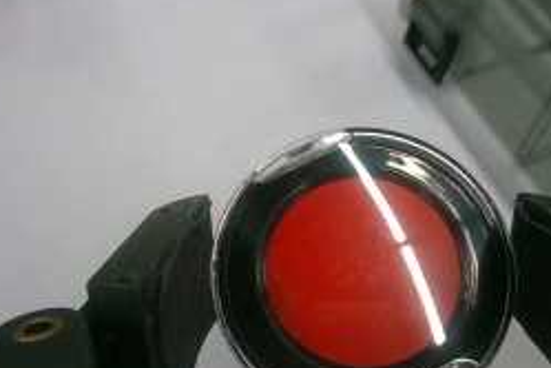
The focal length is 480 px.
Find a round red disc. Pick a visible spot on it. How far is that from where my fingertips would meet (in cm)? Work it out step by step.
Where the fingertips would meet: pixel (364, 267), depth: about 11.2 cm
Round red disc: pixel (361, 256), depth: about 8.9 cm
Ahead = object depth - fingertip depth = 8.9 - 11.2 = -2.3 cm
Right of the fingertips: about -0.2 cm
Down from the fingertips: about -0.3 cm
Straight-line distance = sqrt(ahead^2 + right^2 + down^2) = sqrt((-2.3)^2 + (-0.2)^2 + (-0.3)^2) = 2.3 cm
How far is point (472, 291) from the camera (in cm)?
8.7
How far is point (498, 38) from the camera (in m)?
0.163
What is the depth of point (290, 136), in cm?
18.8
